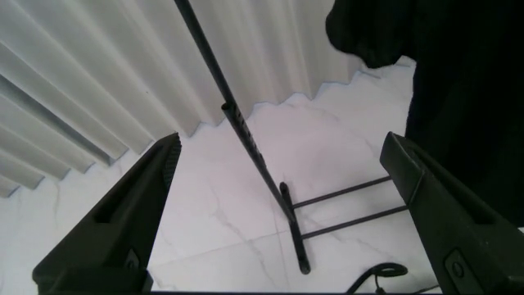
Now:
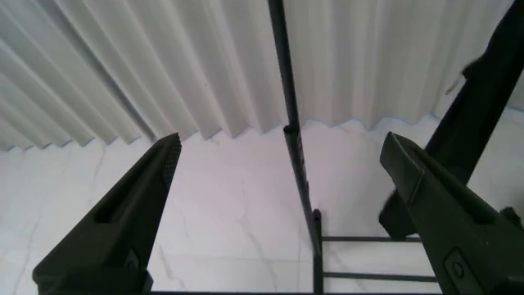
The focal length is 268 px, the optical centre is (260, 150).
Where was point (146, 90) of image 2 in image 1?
[87, 113]
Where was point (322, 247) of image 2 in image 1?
[295, 214]
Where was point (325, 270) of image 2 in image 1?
[302, 233]
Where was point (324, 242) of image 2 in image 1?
[296, 210]
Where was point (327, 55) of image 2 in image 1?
[255, 38]
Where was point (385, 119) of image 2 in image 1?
[323, 85]
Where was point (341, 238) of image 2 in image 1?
[309, 202]
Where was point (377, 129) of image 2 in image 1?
[318, 96]
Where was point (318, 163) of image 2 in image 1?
[274, 141]
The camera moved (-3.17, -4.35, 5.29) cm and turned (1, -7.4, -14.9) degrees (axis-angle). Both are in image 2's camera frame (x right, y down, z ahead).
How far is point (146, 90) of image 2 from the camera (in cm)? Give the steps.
Same point in image 1: (87, 113)
Lens distortion: small
Without the rotation = (87, 113) rotated by (-1, 7.4, 14.9) degrees = (146, 84)
Shift in y = 84 - 90 = -6 px, too small to triangulate
Depth by eye: about 134.0 cm
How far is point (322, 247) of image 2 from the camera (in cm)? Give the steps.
Same point in image 1: (295, 214)
Lens distortion: small
Without the rotation = (295, 214) rotated by (-1, 7.4, 14.9) degrees = (312, 232)
Shift in y = 232 - 247 = -15 px
Pixels from centre = 232 - 150 = 82 px
Depth = (focal length * move down - pixels from centre * move ahead) / shift = (268 * (-4.35) - 82 * 5.29) / (-15) = (-1165.8 - 433.78) / (-15) = -1599.58 / (-15) = 106.6 cm
